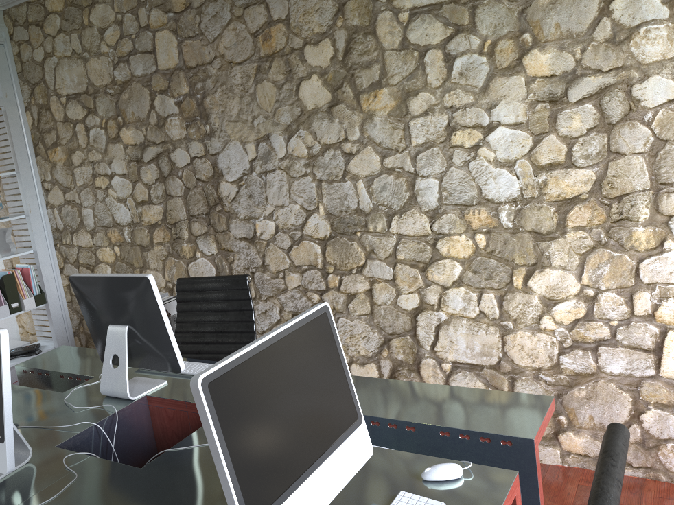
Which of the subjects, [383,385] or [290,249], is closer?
[383,385]

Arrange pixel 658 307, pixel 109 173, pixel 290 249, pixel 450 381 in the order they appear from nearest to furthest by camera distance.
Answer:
pixel 658 307 → pixel 450 381 → pixel 290 249 → pixel 109 173

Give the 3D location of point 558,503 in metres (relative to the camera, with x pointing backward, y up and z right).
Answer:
(-2.57, -1.04, 0.91)

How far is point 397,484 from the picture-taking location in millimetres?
1584

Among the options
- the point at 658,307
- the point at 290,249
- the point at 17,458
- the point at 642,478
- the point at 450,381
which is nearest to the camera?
the point at 17,458

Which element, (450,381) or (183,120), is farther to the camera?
(183,120)

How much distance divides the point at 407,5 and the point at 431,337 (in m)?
1.57

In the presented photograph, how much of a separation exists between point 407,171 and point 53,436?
5.98 ft

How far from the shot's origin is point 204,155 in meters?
3.49

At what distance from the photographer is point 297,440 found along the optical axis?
1.37m

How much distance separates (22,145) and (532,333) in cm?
360

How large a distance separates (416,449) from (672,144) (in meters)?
1.49

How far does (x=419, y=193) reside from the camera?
2859 mm

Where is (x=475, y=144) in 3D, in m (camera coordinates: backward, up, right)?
(-2.67, 0.48, 0.61)

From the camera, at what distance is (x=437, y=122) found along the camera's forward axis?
8.96ft

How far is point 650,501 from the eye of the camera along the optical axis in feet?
8.23

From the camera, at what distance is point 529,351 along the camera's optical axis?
2776 millimetres

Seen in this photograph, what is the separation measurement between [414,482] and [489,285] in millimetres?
1380

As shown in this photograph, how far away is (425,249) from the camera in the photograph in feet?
9.55

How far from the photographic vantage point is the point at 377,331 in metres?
3.17

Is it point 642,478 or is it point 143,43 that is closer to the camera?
point 642,478

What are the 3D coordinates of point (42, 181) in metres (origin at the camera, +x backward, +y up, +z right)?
(-4.34, 0.51, -2.12)

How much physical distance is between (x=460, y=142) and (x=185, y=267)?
1934 mm
